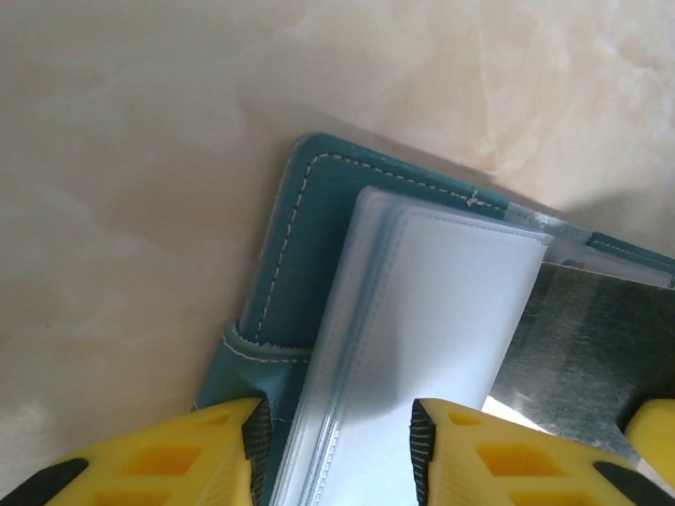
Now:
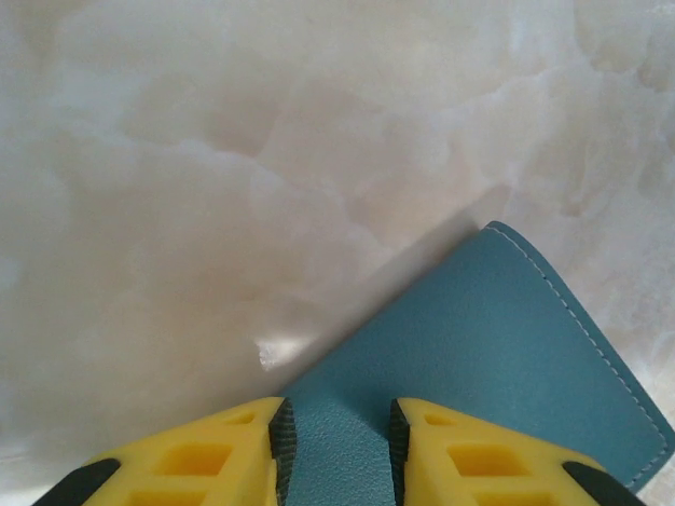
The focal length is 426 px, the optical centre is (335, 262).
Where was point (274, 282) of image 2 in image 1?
[20, 323]
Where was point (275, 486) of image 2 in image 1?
on the gripper
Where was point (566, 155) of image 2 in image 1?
[450, 94]
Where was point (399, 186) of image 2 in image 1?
[175, 176]
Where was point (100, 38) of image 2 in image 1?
out of view
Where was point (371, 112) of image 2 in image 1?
[85, 87]
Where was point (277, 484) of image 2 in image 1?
on the gripper
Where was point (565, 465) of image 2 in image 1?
on the gripper
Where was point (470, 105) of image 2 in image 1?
[257, 50]
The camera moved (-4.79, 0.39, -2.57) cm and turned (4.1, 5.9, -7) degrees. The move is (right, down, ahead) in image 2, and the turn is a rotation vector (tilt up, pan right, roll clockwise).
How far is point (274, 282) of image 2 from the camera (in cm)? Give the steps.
Same point in image 1: (20, 323)
Lens distortion: small
With the camera's turn undone = (20, 323) rotated by (-4.1, -5.9, 7) degrees = (-65, 315)
Disparity in x = -65 - 274 = -339 px
Pixels from centre = -65 - 335 = -400 px
Depth = (focal length * move right - pixels from centre * move ahead) / disparity = (426 * (-4.79) - (-400) * (-2.57)) / (-339) = (-2040.54 - 1028) / (-339) = -3068.54 / (-339) = 9.1 cm
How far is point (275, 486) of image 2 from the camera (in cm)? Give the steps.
Same point in image 1: it moves with the camera, so can't triangulate
Estimated depth ≈ 8.3 cm
